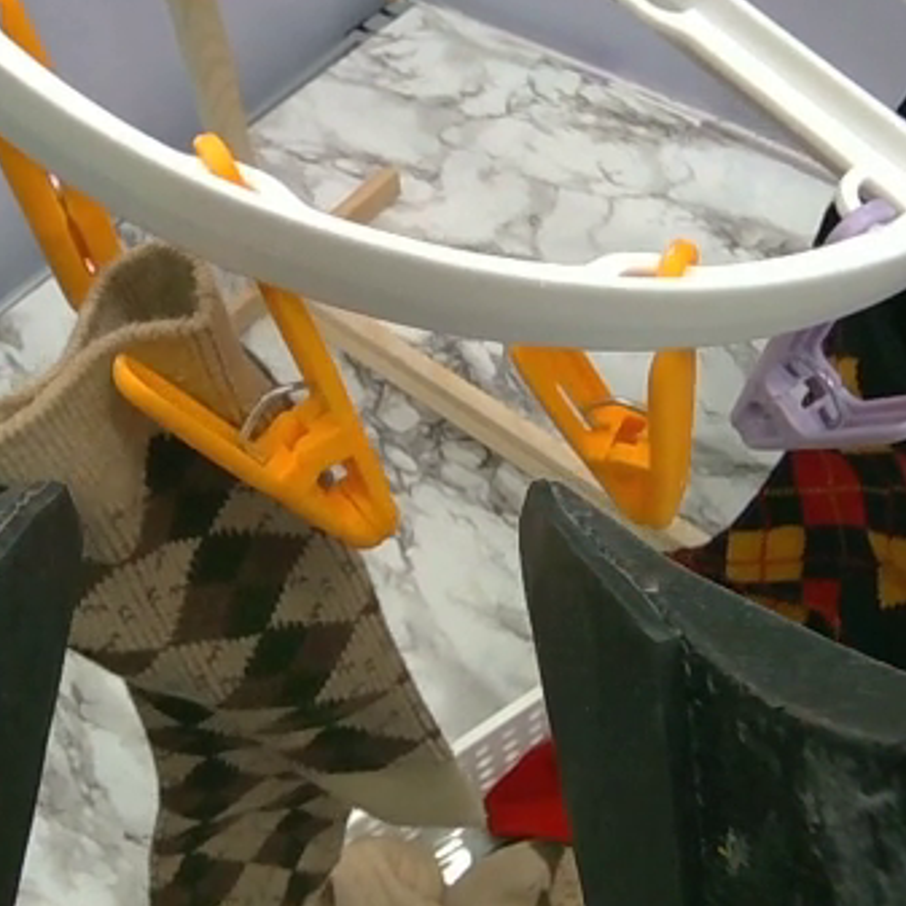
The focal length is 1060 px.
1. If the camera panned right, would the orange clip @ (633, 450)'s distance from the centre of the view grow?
no
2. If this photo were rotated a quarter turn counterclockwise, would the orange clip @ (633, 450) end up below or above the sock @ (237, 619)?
above
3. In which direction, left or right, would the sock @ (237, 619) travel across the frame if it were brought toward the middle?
right
